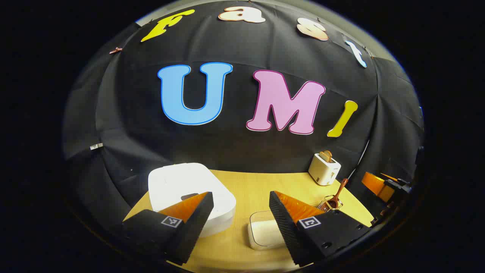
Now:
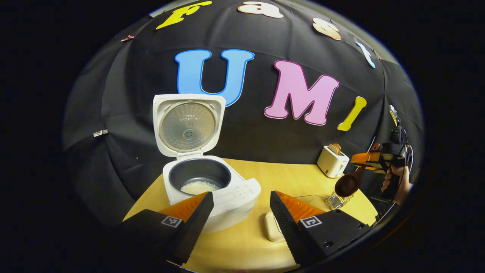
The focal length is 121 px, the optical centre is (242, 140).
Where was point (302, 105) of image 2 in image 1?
[285, 116]
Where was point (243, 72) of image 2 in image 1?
[222, 86]
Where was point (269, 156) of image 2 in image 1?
[256, 166]
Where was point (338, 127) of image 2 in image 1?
[328, 134]
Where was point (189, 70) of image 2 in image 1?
[171, 87]
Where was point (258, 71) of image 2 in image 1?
[237, 84]
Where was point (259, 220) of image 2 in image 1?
[242, 229]
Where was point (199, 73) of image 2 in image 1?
[180, 89]
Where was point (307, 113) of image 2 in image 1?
[292, 123]
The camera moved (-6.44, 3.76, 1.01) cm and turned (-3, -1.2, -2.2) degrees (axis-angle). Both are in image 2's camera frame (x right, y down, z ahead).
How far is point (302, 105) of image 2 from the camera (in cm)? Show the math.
Same point in image 1: (285, 116)
Lens distortion: too large to triangulate
Depth by eye ≈ 49.6 cm
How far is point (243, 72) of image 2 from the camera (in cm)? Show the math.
Same point in image 1: (222, 86)
Lens distortion: too large to triangulate
Depth by eye ≈ 41.8 cm
